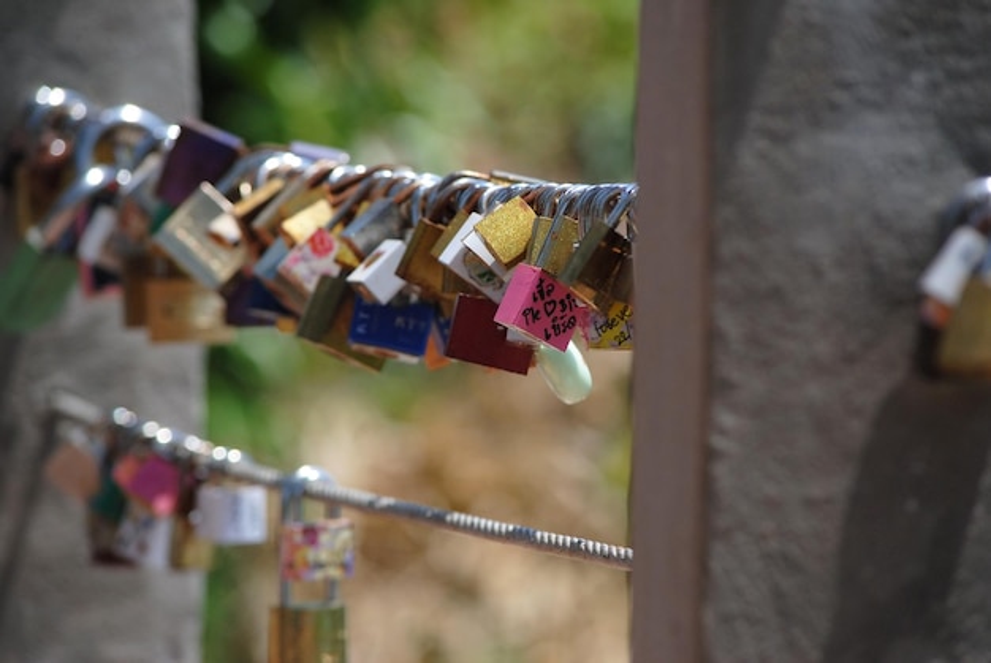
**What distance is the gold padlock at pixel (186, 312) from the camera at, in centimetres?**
137.4

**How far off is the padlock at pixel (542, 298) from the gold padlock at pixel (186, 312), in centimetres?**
46.1

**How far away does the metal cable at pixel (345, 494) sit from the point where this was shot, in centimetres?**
115.1

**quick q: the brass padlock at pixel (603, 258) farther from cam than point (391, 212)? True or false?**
false

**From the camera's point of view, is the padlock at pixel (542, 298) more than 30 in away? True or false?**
true

